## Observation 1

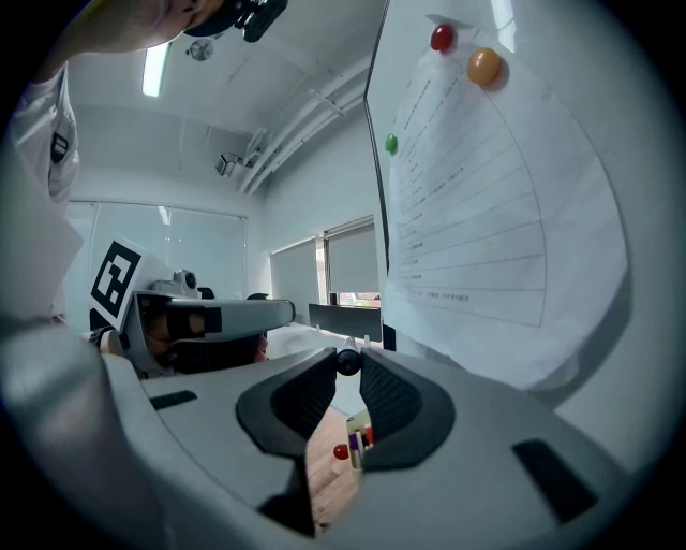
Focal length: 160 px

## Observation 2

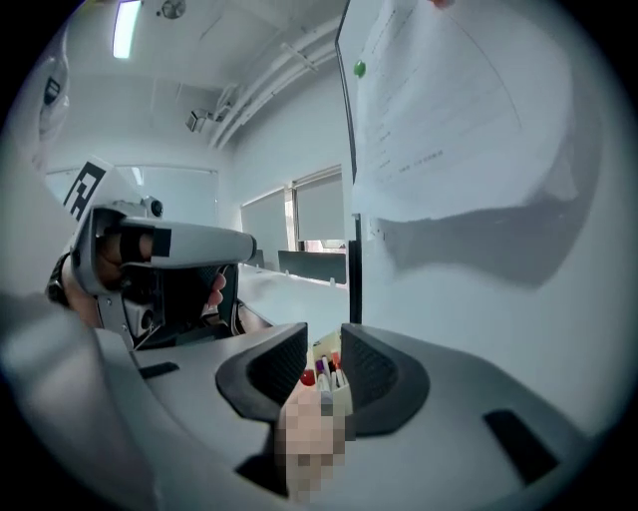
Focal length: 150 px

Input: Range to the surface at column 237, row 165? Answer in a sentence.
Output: The camera is separated from the surface at column 237, row 165 by 211.3cm.
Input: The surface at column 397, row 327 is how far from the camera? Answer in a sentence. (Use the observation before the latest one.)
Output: The surface at column 397, row 327 lies at roughly 15.4cm from the camera.
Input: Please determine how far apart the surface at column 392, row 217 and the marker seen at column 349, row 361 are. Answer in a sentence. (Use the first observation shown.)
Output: A straight line from the surface at column 392, row 217 to the marker seen at column 349, row 361 would be 19.1cm long.
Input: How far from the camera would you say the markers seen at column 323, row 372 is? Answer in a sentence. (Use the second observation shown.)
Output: The distance between the lens and the markers seen at column 323, row 372 is 23.5cm.
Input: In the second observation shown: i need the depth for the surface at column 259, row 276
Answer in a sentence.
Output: From where the picture was taken, the surface at column 259, row 276 is about 150.1cm away.
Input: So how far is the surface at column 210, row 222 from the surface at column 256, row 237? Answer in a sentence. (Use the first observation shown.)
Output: Going straight from the surface at column 210, row 222 to the surface at column 256, row 237 covers 74.8cm.
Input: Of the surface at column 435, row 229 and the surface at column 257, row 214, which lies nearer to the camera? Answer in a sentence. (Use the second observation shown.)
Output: In the comparison between the surface at column 435, row 229 and the surface at column 257, row 214, the closer to the camera is the surface at column 435, row 229.
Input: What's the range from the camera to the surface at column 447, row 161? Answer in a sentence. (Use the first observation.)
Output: Seen from the camera, the surface at column 447, row 161 lies at a depth of 11.0cm.
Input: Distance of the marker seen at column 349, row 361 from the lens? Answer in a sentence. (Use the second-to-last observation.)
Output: The marker seen at column 349, row 361 is at a depth of 9.8cm.
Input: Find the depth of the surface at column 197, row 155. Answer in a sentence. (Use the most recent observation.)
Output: From where the picture was taken, the surface at column 197, row 155 is about 172.7cm away.
